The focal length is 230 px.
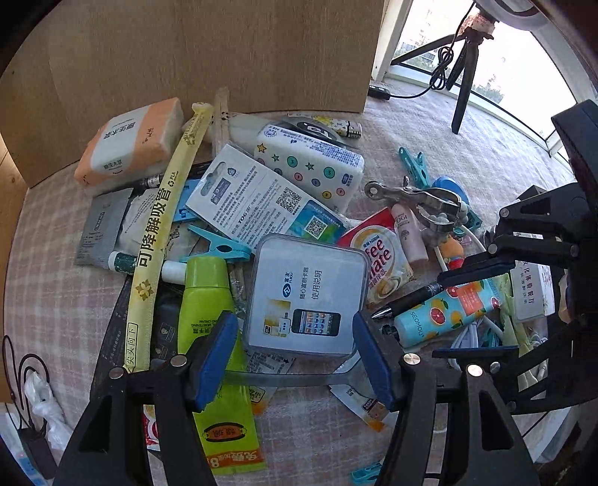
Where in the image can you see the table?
(56, 239)

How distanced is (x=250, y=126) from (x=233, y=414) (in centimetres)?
21.9

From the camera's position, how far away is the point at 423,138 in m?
0.235

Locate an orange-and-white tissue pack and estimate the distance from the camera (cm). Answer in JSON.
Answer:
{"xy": [131, 140], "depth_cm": 14.0}

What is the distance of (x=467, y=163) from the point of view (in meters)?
0.232

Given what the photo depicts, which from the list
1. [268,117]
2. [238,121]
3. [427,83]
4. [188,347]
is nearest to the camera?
[188,347]

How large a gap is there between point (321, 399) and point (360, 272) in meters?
0.091

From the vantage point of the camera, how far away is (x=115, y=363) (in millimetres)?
112

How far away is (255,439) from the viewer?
0.112 metres

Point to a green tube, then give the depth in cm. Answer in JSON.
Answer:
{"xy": [206, 299], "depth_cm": 12.3}

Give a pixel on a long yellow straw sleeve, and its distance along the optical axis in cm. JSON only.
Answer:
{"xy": [161, 232], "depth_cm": 13.6}

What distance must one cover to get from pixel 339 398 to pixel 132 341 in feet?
0.455

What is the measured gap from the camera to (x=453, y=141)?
0.246 metres

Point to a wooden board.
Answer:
(209, 52)

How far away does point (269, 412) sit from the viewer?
127 mm

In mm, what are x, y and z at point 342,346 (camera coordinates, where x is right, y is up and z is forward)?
(27, -55, 125)

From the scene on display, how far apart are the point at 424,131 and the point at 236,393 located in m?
0.350

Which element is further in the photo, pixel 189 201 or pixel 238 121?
pixel 238 121

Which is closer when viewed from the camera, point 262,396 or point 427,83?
point 262,396

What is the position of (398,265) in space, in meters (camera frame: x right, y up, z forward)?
(0.072, -0.009, 0.149)

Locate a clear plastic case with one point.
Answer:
(307, 295)

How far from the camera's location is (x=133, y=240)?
0.475ft

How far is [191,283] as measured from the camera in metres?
0.124
